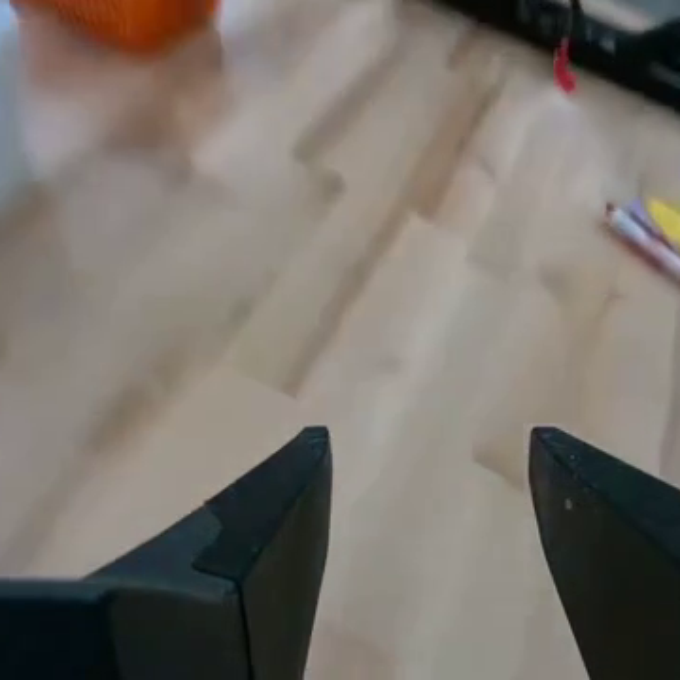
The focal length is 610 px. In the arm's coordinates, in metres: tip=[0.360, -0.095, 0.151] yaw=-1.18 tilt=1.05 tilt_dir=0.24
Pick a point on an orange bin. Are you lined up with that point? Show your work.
Orange bin: at (138, 31)
Where the gripper would land, going straight down: (297, 649)
Error right in the picture ≈ -0.138 m
Error up in the picture ≈ 0.340 m
Picture right, in the arm's axes = (cos(yaw), sin(yaw)) = (cos(-1.18), sin(-1.18)) = (0.381, -0.925)
Picture up, in the arm's axes = (-sin(yaw), cos(yaw)) = (0.925, 0.381)
Move = error right * picture right + error up * picture up = -0.138 * (0.381, -0.925) + 0.340 * (0.925, 0.381) = (0.262, 0.257) m
Target = tip + move = (0.360, -0.095) + (0.262, 0.257) = (0.622, 0.162) m
Distance to move = sqrt(0.262^2 + 0.257^2) = 0.367 m
Lined up (within 0.02 m)? 0.367 >= 0.02, so no
